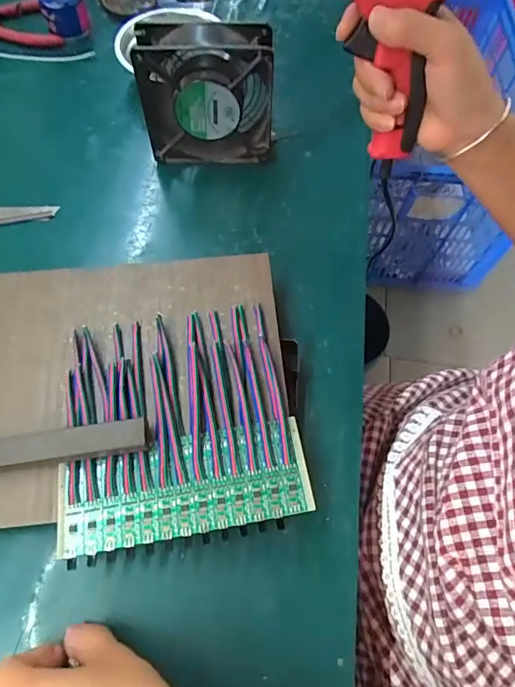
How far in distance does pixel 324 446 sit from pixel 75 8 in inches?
22.73

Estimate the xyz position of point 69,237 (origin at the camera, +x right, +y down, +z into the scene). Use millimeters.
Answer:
(-179, -101, 444)

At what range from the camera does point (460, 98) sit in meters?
0.319

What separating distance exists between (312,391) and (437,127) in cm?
21.6

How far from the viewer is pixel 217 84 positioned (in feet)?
1.343

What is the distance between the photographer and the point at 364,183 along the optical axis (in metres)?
0.503

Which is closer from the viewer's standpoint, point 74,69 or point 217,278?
point 217,278

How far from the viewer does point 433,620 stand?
32.8 centimetres

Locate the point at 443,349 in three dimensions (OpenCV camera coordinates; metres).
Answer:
(0.486, 0.016, 1.227)

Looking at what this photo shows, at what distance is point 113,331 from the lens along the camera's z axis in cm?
36.6

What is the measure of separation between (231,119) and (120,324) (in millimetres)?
223

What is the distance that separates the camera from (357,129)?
0.527m

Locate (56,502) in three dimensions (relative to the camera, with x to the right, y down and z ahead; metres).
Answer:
(-0.133, 0.106, 0.311)

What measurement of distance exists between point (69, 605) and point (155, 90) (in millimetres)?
417

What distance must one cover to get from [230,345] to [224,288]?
0.053 meters

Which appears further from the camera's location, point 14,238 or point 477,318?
point 477,318

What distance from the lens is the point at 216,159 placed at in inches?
19.23

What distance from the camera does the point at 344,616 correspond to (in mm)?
311

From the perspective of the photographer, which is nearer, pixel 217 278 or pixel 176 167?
pixel 217 278

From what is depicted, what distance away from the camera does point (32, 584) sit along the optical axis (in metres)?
0.316

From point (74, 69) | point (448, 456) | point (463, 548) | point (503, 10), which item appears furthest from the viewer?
point (503, 10)

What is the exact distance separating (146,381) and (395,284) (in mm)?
1031

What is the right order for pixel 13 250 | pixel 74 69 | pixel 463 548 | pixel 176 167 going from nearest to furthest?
1. pixel 463 548
2. pixel 13 250
3. pixel 176 167
4. pixel 74 69
